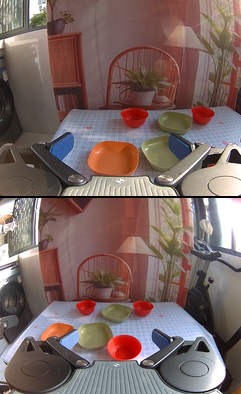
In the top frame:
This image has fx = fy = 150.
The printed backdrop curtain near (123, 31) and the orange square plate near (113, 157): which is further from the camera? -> The printed backdrop curtain.
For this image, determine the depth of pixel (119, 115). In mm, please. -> 690 millimeters.
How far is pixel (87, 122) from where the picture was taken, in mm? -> 635 millimeters.
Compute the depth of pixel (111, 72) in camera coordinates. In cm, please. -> 76.2 centimeters.
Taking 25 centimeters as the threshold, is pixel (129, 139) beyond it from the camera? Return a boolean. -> True
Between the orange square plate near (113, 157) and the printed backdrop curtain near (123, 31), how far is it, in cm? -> 55.3 centimeters.
